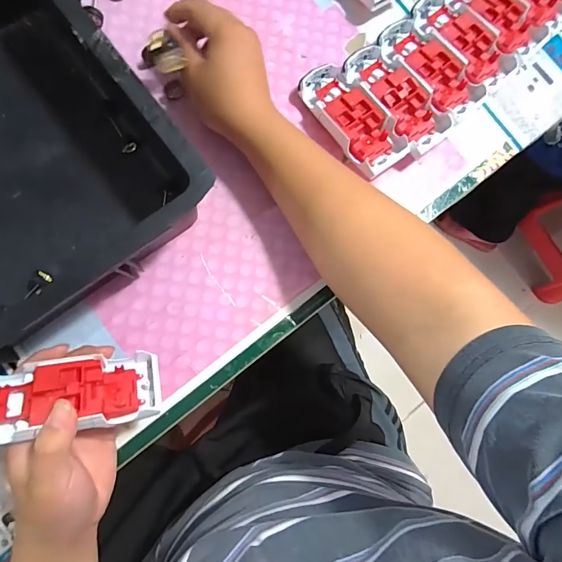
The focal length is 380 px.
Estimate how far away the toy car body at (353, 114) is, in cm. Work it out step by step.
Opposite edges: (314, 68), (392, 166)
Physical span: about 13.1 cm
Span in the image = sqrt((392 - 314)^2 + (166 - 68)^2) = 125 px
Distance = focal length * physical span / span in the image = 380 * 13.1 / 125 = 39.8 cm
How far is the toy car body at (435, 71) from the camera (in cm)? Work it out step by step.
Opposite edges: (397, 22), (467, 103)
Physical span: about 11.7 cm
Span in the image = sqrt((467 - 397)^2 + (103 - 22)^2) = 107 px
Distance = focal length * physical span / span in the image = 380 * 11.7 / 107 = 41.6 cm
